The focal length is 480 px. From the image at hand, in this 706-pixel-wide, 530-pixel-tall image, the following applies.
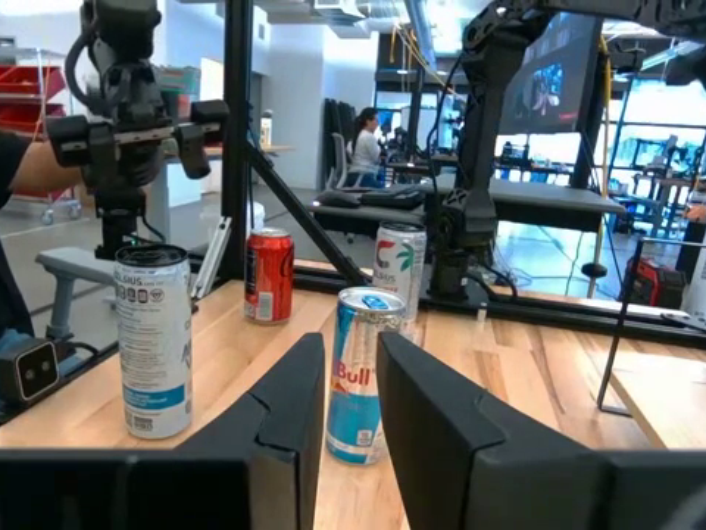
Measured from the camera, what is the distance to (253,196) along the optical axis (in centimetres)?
82.5

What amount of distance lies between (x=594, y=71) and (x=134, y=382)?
1107mm

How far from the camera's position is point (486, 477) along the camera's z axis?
55 mm

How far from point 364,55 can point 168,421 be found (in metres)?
4.911

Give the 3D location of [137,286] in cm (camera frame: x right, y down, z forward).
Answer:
(-15.6, 1.5, 33.0)

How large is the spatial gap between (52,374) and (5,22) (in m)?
4.380

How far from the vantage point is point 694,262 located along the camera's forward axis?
3.580 m

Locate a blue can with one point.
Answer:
(366, 376)

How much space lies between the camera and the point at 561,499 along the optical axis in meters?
0.042

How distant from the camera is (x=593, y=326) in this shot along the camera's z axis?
737 mm

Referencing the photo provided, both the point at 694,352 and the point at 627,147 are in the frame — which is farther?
the point at 627,147

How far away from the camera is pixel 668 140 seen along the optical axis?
172.07 inches

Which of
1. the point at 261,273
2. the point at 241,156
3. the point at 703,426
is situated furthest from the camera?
the point at 241,156

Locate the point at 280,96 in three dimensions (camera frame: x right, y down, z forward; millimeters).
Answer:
(-766, -1750, 4905)

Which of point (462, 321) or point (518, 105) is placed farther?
point (518, 105)

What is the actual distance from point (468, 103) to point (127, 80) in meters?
0.462

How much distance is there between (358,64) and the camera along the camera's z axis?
4.767 m

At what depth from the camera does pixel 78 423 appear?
1.243 feet
